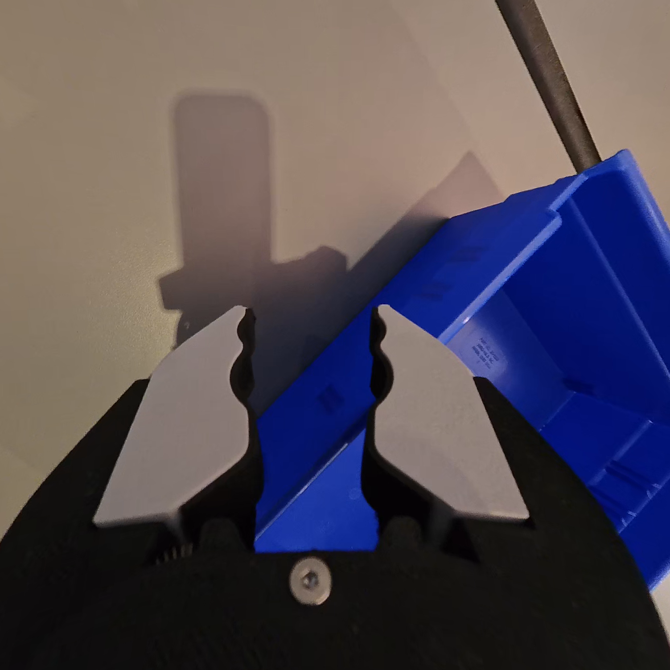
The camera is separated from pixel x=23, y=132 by 0.156 metres.
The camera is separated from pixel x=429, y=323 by 0.149 metres.
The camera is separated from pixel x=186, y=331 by 0.199 metres.
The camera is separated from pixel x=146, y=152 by 0.173 metres.
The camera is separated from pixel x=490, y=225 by 0.176 metres.
